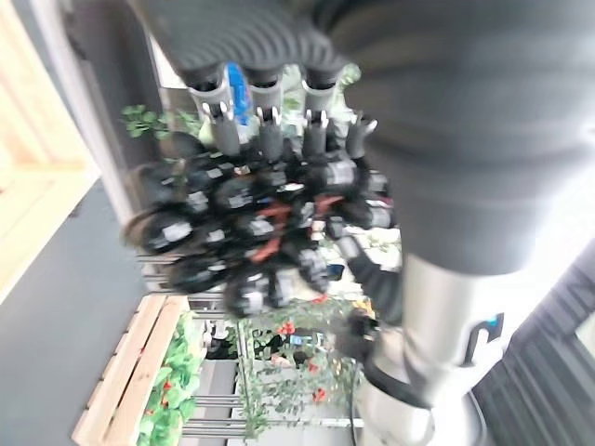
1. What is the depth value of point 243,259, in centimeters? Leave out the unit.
16.0
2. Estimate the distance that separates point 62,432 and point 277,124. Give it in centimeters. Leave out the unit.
67.7
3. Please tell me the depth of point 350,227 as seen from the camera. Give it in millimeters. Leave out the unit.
206
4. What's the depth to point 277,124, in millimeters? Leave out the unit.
144
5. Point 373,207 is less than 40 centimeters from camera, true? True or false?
True.
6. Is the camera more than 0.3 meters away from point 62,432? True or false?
True.
